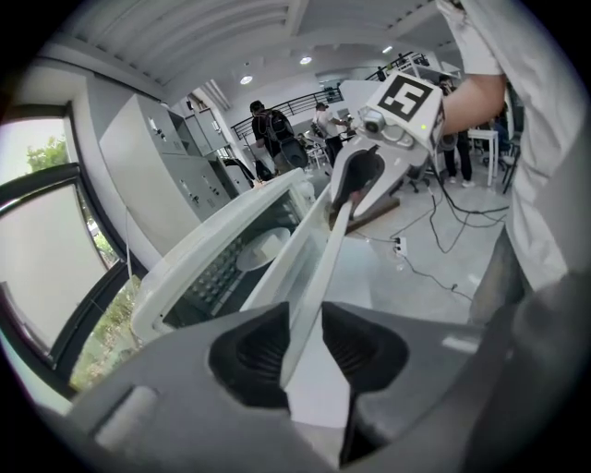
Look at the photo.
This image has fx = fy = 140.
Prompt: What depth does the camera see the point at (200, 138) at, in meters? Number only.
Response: 0.860

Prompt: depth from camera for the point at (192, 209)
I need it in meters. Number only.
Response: 0.601

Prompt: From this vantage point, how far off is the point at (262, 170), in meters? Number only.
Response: 2.774

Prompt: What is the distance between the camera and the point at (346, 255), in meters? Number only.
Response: 0.402

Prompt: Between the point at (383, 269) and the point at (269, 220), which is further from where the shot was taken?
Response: point at (383, 269)

